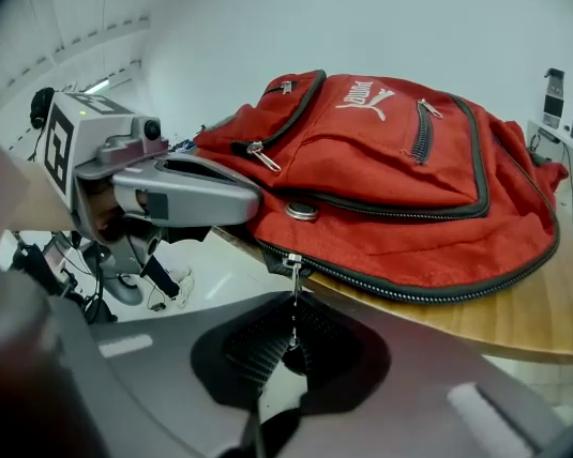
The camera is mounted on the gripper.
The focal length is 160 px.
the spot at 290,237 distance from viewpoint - 5.1 in
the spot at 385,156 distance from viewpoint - 3.8 in
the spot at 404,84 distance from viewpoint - 5.3 in
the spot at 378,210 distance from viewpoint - 4.2 in
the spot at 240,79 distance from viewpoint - 39.2 in
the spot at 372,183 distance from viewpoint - 4.0 in
